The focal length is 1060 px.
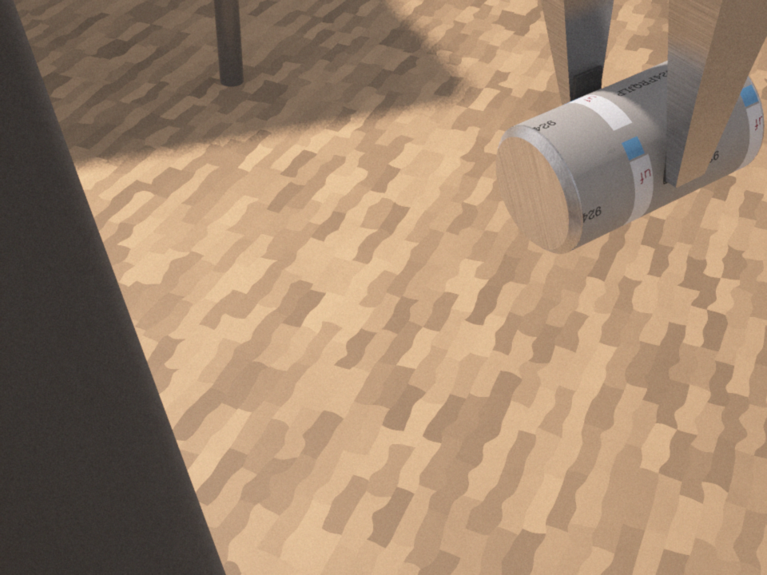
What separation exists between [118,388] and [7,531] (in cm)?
3.4

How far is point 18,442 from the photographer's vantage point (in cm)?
18.9

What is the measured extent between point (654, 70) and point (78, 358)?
15.70 inches

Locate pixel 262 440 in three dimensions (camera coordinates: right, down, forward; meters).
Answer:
(-0.091, 0.116, 0.798)

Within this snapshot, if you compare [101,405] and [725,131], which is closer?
[101,405]

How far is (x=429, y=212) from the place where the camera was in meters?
1.042

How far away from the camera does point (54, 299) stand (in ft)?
0.590

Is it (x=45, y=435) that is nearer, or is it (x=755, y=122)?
(x=45, y=435)

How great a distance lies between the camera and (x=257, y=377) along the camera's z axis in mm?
852

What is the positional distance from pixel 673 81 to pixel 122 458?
32.3 cm

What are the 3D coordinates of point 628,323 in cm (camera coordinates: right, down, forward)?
(21.2, 3.1, 91.7)

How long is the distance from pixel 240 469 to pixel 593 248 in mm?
415

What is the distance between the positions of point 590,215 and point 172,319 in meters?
0.506

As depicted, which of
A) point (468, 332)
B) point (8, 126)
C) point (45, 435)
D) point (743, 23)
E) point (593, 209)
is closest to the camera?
point (8, 126)

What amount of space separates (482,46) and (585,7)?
2.769 ft

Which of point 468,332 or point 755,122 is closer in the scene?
point 755,122

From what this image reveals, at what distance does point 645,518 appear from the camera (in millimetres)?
749

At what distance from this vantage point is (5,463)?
0.191m

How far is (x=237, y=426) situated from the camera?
0.809 m

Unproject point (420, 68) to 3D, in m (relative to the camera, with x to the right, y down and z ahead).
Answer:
(0.045, -0.266, 1.283)

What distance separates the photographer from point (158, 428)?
0.754 ft

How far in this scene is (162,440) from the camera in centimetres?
23.2

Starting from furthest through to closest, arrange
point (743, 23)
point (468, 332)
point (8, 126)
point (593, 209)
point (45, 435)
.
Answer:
1. point (468, 332)
2. point (593, 209)
3. point (743, 23)
4. point (45, 435)
5. point (8, 126)
